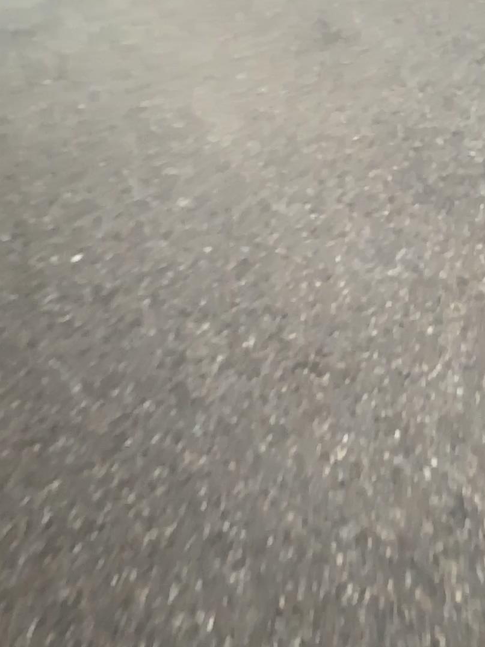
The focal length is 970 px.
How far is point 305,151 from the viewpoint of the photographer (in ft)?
11.0

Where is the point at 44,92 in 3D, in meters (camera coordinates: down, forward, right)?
(-1.13, 4.76, -0.97)

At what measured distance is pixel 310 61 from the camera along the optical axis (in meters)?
4.14

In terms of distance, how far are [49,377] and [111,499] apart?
584 millimetres

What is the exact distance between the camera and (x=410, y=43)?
159 inches

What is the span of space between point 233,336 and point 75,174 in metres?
1.54

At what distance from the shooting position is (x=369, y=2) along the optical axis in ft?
15.4

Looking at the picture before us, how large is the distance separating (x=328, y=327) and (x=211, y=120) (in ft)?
5.55

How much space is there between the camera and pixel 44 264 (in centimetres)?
316

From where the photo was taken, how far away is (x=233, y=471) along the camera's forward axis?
80.8 inches

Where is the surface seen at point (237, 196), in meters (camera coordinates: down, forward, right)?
(-0.42, 3.18, -0.01)

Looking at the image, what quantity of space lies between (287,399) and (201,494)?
32 centimetres

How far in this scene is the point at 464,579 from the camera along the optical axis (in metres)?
1.66

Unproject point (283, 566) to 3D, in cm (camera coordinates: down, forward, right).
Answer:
(45, 180, 8)

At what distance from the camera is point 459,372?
6.95ft

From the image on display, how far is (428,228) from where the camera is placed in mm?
2675
